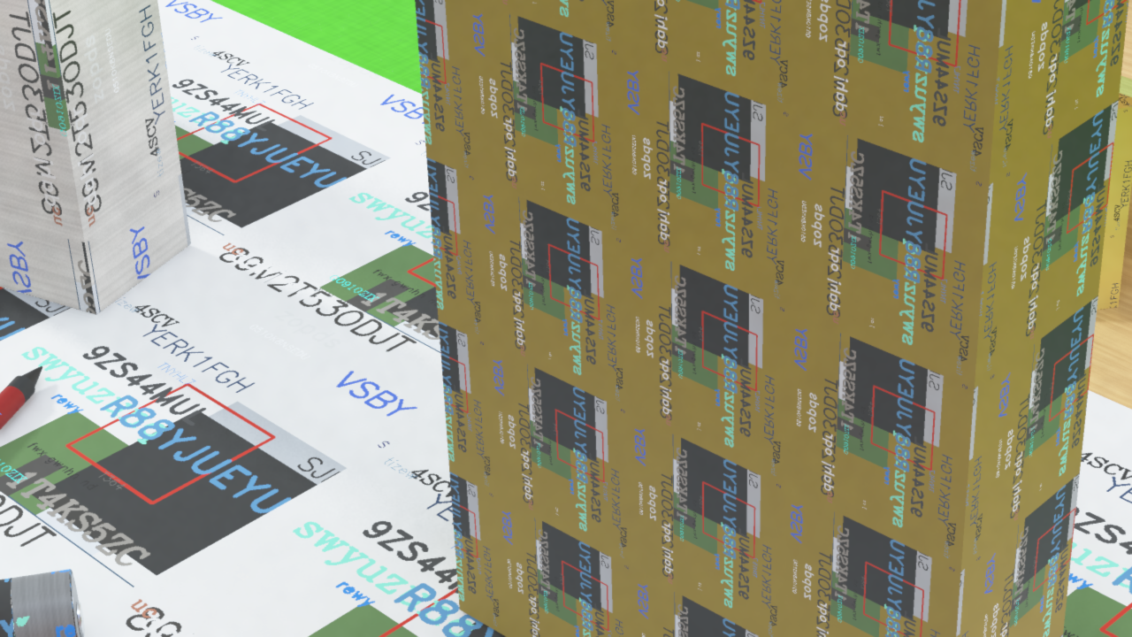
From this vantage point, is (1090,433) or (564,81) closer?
(564,81)

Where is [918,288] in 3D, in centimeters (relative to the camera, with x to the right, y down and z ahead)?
(8.6, -0.7, 56.4)

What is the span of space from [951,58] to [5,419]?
0.460m

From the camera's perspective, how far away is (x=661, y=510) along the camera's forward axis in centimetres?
67.0

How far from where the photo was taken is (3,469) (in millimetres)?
845

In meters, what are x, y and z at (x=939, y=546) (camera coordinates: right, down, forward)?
(0.096, 0.059, 0.597)

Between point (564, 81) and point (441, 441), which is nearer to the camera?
point (564, 81)

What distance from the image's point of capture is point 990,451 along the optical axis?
0.584 metres

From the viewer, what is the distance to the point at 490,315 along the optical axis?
27.08 inches

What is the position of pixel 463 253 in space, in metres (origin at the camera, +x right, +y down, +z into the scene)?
(-0.030, -0.019, 0.684)

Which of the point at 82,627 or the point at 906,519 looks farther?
the point at 82,627

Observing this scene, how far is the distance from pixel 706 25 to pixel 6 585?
0.308 meters

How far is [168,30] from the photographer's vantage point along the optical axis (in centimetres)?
116.6

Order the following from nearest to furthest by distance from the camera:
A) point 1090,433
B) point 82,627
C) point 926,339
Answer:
point 926,339, point 82,627, point 1090,433

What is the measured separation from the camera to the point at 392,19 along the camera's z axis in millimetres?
2689

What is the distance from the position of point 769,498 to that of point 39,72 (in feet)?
1.258

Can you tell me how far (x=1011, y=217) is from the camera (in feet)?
1.801

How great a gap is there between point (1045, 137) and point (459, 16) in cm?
17.5

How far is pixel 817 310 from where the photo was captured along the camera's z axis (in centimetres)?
59.1

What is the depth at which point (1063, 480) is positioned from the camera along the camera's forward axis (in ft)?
2.046

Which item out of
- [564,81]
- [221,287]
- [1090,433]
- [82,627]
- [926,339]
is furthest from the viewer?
[221,287]

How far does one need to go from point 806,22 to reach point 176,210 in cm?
46.8

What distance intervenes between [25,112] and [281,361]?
13.8 centimetres
